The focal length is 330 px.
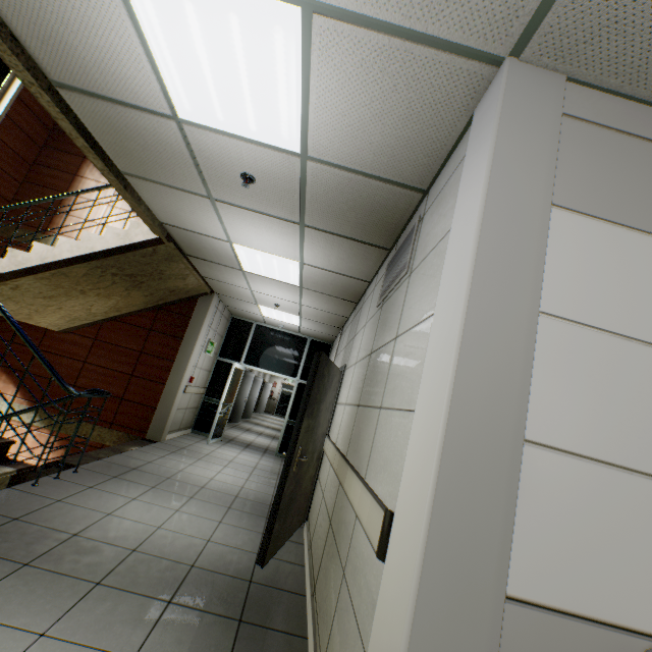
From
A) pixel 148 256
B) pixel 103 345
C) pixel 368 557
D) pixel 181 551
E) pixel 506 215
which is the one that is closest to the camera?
pixel 506 215

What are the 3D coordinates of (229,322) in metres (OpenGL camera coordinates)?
(-2.71, 0.10, -9.18)

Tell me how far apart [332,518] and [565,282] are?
2.40m

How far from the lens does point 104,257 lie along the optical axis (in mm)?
4754

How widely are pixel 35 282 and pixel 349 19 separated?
556 cm

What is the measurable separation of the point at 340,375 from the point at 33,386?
645cm

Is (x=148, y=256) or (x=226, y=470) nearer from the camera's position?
(x=148, y=256)

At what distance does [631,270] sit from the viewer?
53.9 inches

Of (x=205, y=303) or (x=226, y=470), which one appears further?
(x=205, y=303)

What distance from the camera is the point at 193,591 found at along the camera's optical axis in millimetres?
2406

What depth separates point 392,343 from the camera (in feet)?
7.57

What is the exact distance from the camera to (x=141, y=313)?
710 centimetres

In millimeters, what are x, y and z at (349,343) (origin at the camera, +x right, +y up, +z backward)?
(372, -277, -5062)

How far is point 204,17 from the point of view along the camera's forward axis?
67.9 inches

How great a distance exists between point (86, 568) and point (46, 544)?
440mm

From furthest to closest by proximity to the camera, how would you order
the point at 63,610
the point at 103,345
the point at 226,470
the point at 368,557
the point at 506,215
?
the point at 103,345 > the point at 226,470 > the point at 63,610 > the point at 368,557 > the point at 506,215

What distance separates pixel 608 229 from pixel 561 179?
293 millimetres

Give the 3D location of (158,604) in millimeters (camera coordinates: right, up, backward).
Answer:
(-1121, -1865, -2182)

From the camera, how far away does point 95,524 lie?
294 centimetres

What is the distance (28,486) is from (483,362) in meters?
4.40

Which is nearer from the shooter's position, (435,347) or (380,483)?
(435,347)

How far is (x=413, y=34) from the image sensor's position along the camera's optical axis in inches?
61.2

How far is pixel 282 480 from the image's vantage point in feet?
10.3
